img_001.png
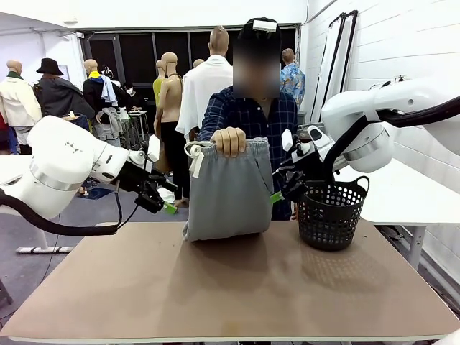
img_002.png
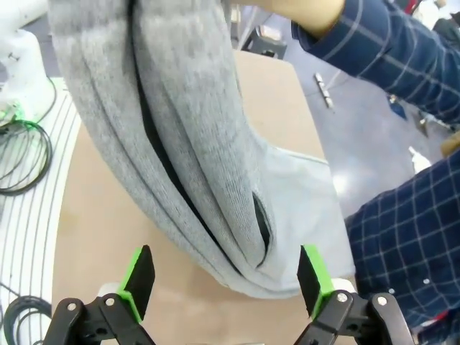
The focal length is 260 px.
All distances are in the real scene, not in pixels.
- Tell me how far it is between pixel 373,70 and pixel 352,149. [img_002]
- About 202.5 cm
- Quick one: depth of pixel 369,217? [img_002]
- About 53.9 cm
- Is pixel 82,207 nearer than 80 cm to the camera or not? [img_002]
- Yes
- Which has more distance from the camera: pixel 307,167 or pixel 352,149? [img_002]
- Pixel 352,149
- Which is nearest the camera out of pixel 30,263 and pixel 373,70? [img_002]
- Pixel 373,70
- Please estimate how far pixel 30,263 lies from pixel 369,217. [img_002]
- About 78.3 cm
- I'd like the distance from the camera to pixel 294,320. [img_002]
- About 42.3 cm
